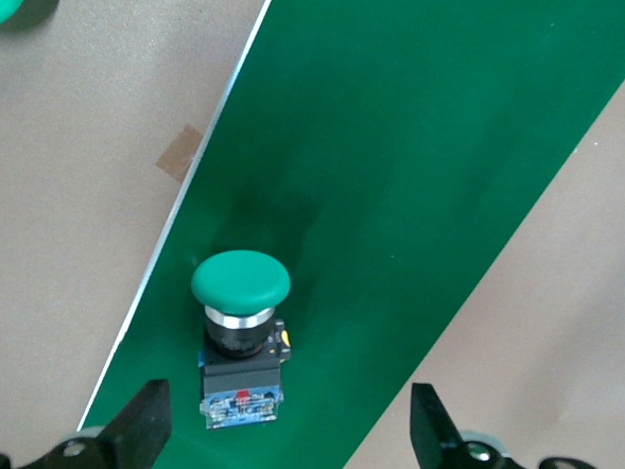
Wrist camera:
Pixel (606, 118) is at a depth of 26.5 centimeters.
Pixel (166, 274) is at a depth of 17.5 centimeters.
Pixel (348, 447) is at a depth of 23.6 centimeters.
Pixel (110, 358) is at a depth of 18.8 centimeters.
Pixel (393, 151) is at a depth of 17.1 centimeters.
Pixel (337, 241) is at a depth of 18.3 centimeters.
